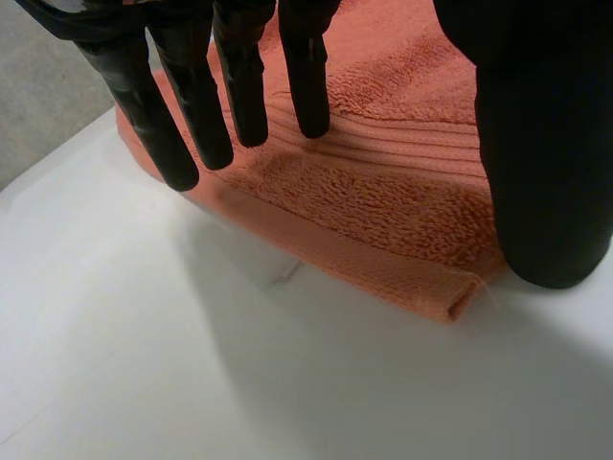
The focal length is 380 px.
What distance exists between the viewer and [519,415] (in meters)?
0.080

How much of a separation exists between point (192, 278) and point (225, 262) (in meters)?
0.018

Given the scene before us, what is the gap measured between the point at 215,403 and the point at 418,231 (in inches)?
3.21

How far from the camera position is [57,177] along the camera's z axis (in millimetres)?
415

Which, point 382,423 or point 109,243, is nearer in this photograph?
point 382,423

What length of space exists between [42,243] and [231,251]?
0.222 metres

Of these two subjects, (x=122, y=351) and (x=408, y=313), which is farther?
(x=122, y=351)

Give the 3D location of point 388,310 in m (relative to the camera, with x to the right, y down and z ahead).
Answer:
(0.023, 0.022, 0.108)

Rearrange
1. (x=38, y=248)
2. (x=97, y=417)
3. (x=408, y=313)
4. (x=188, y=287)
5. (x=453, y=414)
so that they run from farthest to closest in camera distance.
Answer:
1. (x=38, y=248)
2. (x=188, y=287)
3. (x=97, y=417)
4. (x=408, y=313)
5. (x=453, y=414)

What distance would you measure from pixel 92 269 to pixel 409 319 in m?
0.190

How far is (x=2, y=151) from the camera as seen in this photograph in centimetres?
54.3

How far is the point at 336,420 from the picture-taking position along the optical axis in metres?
0.094

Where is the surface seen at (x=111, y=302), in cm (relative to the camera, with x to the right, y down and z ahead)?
(-9.5, 3.4, 18.2)

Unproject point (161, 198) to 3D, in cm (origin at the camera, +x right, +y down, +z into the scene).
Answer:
(-9.1, -2.1, 23.4)

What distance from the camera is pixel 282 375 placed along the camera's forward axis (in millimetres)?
109

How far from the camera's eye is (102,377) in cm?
14.7

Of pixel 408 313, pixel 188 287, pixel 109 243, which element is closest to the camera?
pixel 408 313

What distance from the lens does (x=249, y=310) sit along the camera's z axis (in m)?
0.132

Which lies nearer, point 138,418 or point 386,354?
point 386,354

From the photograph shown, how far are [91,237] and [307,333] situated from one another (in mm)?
202

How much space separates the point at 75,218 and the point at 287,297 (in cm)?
24.5

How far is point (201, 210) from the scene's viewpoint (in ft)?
0.641

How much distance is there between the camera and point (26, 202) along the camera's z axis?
413 millimetres
